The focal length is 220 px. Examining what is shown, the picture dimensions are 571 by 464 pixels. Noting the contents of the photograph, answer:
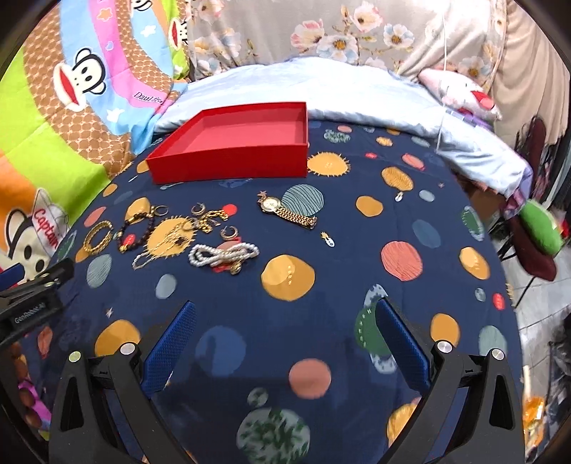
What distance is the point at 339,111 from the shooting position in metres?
0.417

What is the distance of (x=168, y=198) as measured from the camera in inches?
11.00

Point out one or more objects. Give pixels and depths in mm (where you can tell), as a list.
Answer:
- pale blue blanket (321, 89): 557 mm
- gold watch (287, 212): 247 mm
- red box (232, 143)

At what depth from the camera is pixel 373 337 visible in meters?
0.154

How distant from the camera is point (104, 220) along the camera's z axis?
0.258m

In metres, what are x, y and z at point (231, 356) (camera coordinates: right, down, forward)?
(-0.042, 0.089, 0.148)

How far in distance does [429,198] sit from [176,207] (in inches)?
13.73

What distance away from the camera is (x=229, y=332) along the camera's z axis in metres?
0.161

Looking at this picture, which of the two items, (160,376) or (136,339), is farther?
(136,339)

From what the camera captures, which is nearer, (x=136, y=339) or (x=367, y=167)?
(x=136, y=339)

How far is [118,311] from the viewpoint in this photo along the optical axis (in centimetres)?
16.7

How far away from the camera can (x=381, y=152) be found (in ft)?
1.137

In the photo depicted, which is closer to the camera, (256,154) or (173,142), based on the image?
(256,154)

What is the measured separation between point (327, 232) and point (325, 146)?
0.660 feet

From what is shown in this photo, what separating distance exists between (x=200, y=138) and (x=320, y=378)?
469mm

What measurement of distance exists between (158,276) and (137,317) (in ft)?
0.161

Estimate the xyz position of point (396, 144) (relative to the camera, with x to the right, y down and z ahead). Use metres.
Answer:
(0.225, -0.196, 0.381)

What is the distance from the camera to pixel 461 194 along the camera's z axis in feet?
0.905
